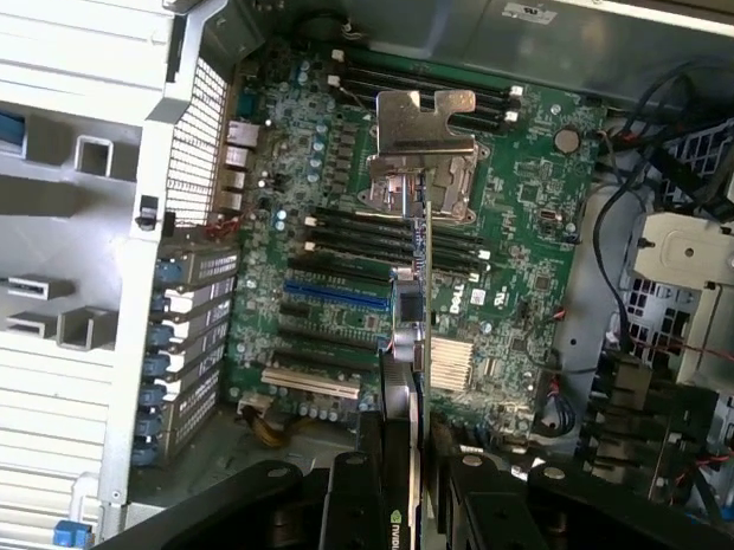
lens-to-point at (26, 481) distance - 18 in
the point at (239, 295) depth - 16 in
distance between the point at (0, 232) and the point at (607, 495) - 20 in
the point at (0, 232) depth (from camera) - 17 in
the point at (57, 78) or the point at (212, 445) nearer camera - the point at (212, 445)
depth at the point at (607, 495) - 4 in
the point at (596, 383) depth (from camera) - 14 in
